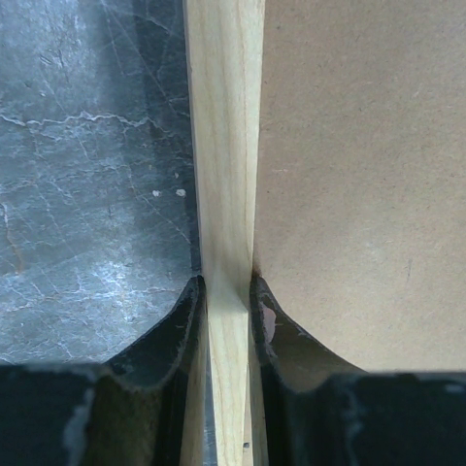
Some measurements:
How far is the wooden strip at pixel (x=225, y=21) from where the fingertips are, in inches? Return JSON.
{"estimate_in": 3.4}
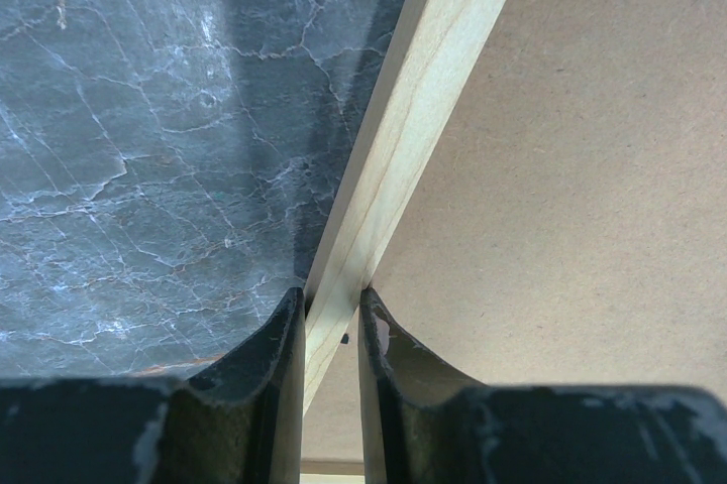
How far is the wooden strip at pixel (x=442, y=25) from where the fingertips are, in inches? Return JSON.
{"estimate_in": 3.6}
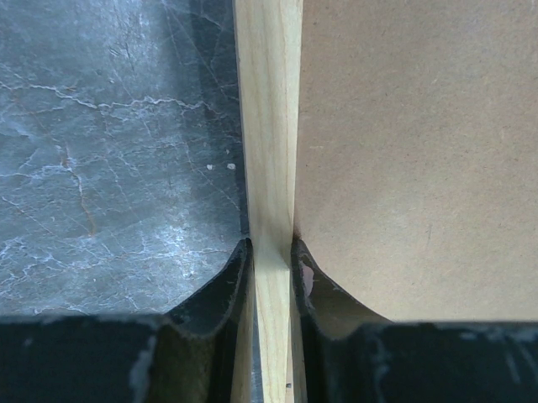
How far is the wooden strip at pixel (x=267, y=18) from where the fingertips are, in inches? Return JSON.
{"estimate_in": 3.4}
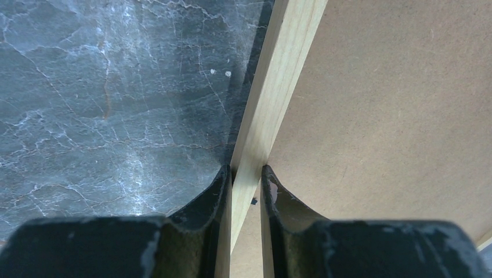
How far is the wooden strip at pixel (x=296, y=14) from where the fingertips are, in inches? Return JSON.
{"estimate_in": 3.5}
